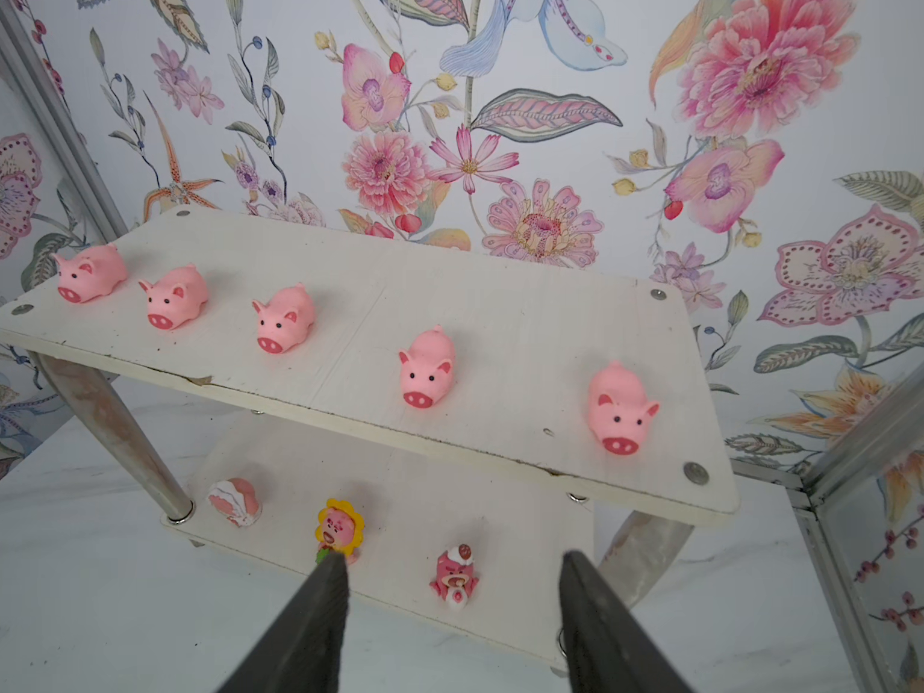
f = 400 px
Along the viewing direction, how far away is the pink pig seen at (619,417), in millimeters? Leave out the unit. 211
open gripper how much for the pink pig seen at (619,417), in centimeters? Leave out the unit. 3.5
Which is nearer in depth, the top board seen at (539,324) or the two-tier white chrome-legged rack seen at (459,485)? top board
